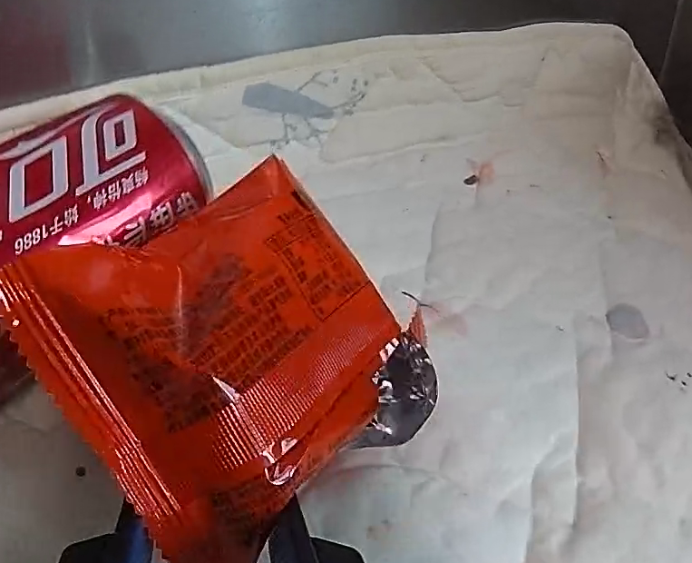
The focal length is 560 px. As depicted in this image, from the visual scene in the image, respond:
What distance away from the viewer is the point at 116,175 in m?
0.14

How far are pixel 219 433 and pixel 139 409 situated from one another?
0.02 metres

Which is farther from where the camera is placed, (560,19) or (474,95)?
(560,19)

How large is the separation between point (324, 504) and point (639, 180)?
0.924 feet

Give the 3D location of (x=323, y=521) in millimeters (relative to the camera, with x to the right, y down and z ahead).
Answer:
(-4, 61, 135)

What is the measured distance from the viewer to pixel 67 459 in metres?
0.14

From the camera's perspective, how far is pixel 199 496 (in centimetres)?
9.6

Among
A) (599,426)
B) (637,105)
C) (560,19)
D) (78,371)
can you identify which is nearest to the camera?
(78,371)

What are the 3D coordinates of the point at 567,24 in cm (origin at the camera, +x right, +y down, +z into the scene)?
(15.2, -16.6, 31.7)

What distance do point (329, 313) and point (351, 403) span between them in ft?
0.07

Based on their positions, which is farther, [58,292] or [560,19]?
[560,19]

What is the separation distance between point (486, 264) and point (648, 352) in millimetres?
76

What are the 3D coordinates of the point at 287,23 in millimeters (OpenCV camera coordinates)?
(-19, -111, 222)

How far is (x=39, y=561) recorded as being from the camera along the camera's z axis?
0.371 feet

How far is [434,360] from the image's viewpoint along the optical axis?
0.596 ft

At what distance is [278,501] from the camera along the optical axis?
0.10m

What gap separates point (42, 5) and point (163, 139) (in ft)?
0.26

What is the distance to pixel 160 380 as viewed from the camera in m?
0.10

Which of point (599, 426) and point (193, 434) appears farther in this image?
point (599, 426)

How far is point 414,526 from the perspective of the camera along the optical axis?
0.450 ft

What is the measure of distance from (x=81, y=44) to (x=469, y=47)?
19.6cm

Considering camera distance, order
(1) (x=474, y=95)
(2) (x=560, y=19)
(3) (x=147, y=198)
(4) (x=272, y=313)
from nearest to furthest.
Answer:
(4) (x=272, y=313)
(3) (x=147, y=198)
(1) (x=474, y=95)
(2) (x=560, y=19)

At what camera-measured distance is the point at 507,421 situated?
167 millimetres
